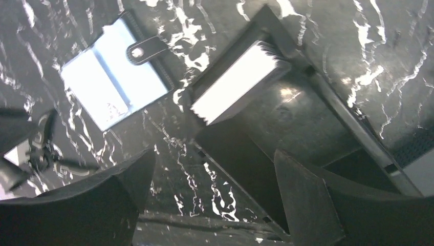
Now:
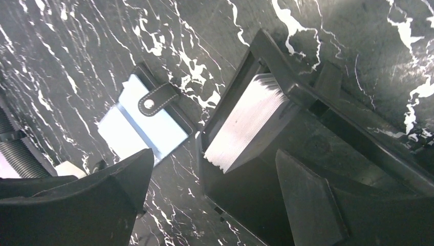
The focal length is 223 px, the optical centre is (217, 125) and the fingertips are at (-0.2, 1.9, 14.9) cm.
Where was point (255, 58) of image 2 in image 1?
[258, 27]
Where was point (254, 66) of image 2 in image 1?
[253, 34]
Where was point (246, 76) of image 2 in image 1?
[244, 42]
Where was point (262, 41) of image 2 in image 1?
[268, 13]
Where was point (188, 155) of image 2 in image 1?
[161, 111]
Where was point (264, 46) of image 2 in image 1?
[269, 18]
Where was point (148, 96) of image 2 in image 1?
[138, 44]
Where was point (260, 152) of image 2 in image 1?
[236, 114]
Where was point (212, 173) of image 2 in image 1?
[196, 124]
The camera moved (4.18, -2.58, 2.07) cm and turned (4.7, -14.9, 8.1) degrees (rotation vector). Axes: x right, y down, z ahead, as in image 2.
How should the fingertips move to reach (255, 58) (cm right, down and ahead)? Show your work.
Match in image 1: (258, 27)
Lens distortion: small
Corrected for the turn = (258, 27) rotated by (-4.7, 14.9, -8.1) degrees = (305, 32)
Disparity in x = 305 - 255 = 50 px
Pixels from centre = 305 - 217 = 88 px
Depth = (focal length * move right - pixels from centre * move ahead) / disparity = (223 * 4.18 - 88 * 2.07) / 50 = (932.14 - 182.16) / 50 = 749.98 / 50 = 15.0 cm
Right of the camera = (x - centre x) * depth / focal length = (255 - 217) * 15.0 / 223 = 2.6 cm
Down from the camera = (y - centre y) * depth / focal length = (58 - 125) * 15.0 / 223 = -4.5 cm
From the fingertips = (right, down, depth) - fingertips = (2.6, -4.5, 15.0) - (-0.2, 1.9, 14.9) = (2.8, -6.4, 0.1) cm
Between the fingers? no
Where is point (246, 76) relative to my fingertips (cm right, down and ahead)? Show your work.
Match in image 1: (244, 42)
Lens distortion: small
Corrected for the turn = (244, 42) rotated by (-4.7, 14.9, -8.1) degrees = (293, 51)
Disparity in x = 293 - 246 = 47 px
Pixels from centre = 293 - 217 = 76 px
Depth = (focal length * move right - pixels from centre * move ahead) / disparity = (223 * 4.18 - 76 * 2.07) / 47 = (932.14 - 157.32) / 47 = 774.82 / 47 = 16.5 cm
Right of the camera = (x - centre x) * depth / focal length = (246 - 217) * 16.5 / 223 = 2.1 cm
Down from the camera = (y - centre y) * depth / focal length = (76 - 125) * 16.5 / 223 = -3.6 cm
From the fingertips = (right, down, depth) - fingertips = (2.1, -3.6, 16.5) - (-0.2, 1.9, 14.9) = (2.3, -5.5, 1.6) cm
Between the fingers? no
